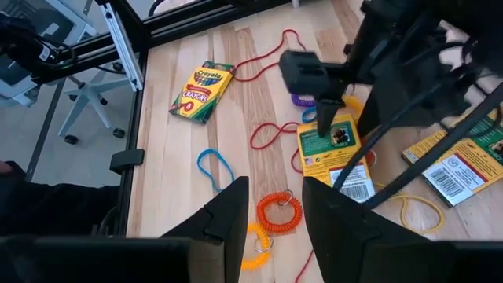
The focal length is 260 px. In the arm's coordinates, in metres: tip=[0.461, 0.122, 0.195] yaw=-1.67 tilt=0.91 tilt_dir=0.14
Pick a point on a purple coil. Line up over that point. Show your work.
Purple coil: at (302, 103)
Where the gripper would land: (313, 247)
Gap right in the picture ≈ 0.007 m (as if seen from straight overhead; perspective puts the point's pixel left of the landing spot)
Gap up in the picture ≈ 0.189 m
Picture right, in the arm's axes = (cos(yaw), sin(yaw)) = (cos(-1.67), sin(-1.67)) = (-0.099, -0.995)
Picture up, in the arm's axes = (-sin(yaw), cos(yaw)) = (0.995, -0.099)
Move = gap right × picture right + gap up × picture up = 0.007 × (-0.099, -0.995) + 0.189 × (0.995, -0.099) = (0.187, -0.026) m
Target = tip + move = (0.461, 0.122) + (0.187, -0.026) = (0.648, 0.096) m
Distance to move = √(0.187² + (-0.026)²) = 0.189 m
Already lined up (within 0.02 m)? 0.189 ≥ 0.02, so no
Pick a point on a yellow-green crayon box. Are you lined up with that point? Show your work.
Yellow-green crayon box: at (194, 104)
Where the gripper would land: (313, 247)
Gap right in the picture ≈ -0.161 m
Gap up in the picture ≈ 0.215 m
Picture right, in the arm's axes = (cos(yaw), sin(yaw)) = (cos(-1.67), sin(-1.67)) = (-0.099, -0.995)
Picture up, in the arm's axes = (-sin(yaw), cos(yaw)) = (0.995, -0.099)
Move = gap right × picture right + gap up × picture up = -0.161 × (-0.099, -0.995) + 0.215 × (0.995, -0.099) = (0.230, 0.139) m
Target = tip + move = (0.461, 0.122) + (0.230, 0.139) = (0.691, 0.261) m
Distance to move = √(0.230² + 0.139²) = 0.269 m
Lined up (within 0.02 m)? 0.269 ≥ 0.02, so no
